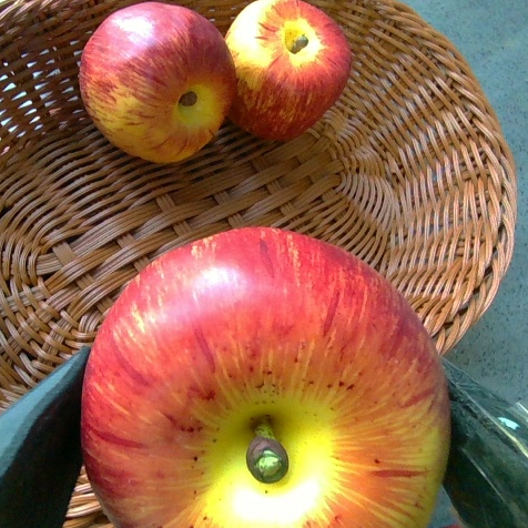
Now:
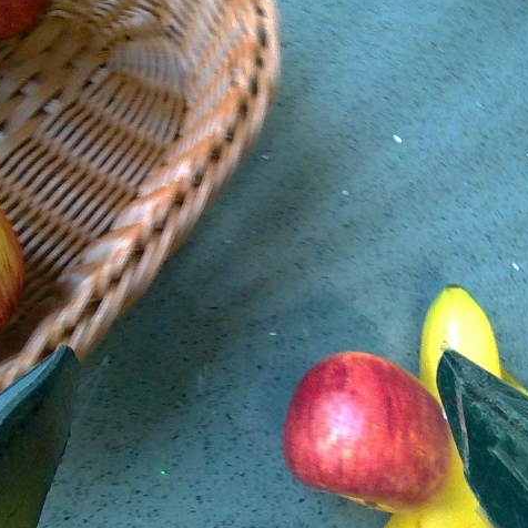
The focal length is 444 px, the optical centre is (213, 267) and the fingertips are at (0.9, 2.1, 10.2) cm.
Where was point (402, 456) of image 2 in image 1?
out of view
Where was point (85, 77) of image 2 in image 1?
[319, 193]
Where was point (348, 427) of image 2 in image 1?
out of view
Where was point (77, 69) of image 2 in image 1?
[313, 184]
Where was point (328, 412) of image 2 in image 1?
out of view
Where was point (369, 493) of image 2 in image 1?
out of view
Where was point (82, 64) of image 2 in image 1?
[318, 182]
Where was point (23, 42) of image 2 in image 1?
[280, 147]
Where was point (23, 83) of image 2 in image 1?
[270, 182]
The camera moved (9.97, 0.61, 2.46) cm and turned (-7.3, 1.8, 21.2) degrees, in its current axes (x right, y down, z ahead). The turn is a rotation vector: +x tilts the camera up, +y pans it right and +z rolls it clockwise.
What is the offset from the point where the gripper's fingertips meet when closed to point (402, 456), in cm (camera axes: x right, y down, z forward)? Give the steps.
In image 1: out of view, so can't triangulate
Estimated depth ≈ 17.2 cm
Right of the camera = (x - centre x) × depth / focal length = (402 - 213) × 17.2 / 444 = 7.3 cm
Down from the camera = (y - centre y) × depth / focal length = (456 - 267) × 17.2 / 444 = 7.3 cm
Offset = (right, down, depth) - fingertips = (7.3, 7.3, 17.2) - (0.9, 2.1, 10.2) = (6.4, 5.2, 7.0) cm
Would closing now pinch that exact spot? no
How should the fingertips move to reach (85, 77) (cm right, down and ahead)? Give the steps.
In image 1: (319, 193)
Lens distortion: small
Without the rotation = (319, 193) rotated by (7.3, -1.8, -21.2) degrees = (263, 103)
Disparity in x = 263 - 85 = 178 px
Pixels from centre = 263 - 213 = 50 px
Depth = (focal length × move right - pixels from centre × move ahead) / disparity = (444 × 9.97 - 50 × 2.46) / 178 = (4426.68 - 123) / 178 = 4303.68 / 178 = 24.2 cm
Right of the camera = (x - centre x) × depth / focal length = (85 - 213) × 24.2 / 444 = -7.0 cm
Down from the camera = (y - centre y) × depth / focal length = (77 - 267) × 24.2 / 444 = -10.4 cm
Offset = (right, down, depth) - fingertips = (-7.0, -10.4, 24.2) - (0.9, 2.1, 10.2) = (-7.9, -12.5, 14.0) cm
Would closing now pinch that exact spot? no
